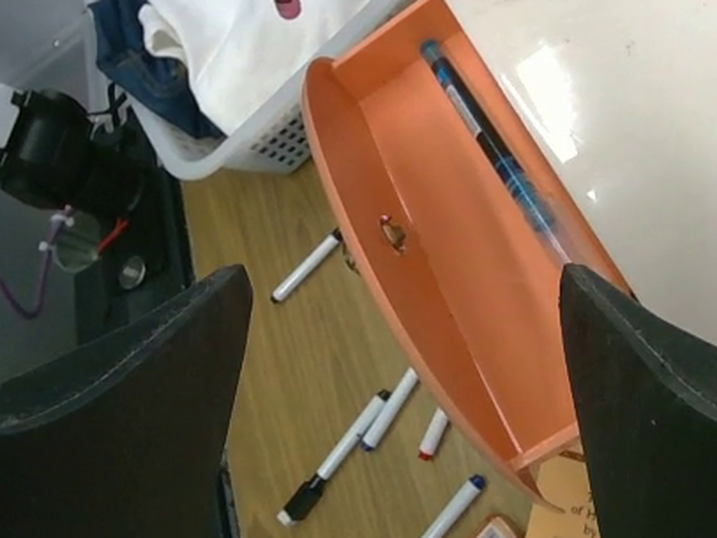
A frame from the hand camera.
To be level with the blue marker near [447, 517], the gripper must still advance 0.036 m.
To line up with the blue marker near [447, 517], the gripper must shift right.
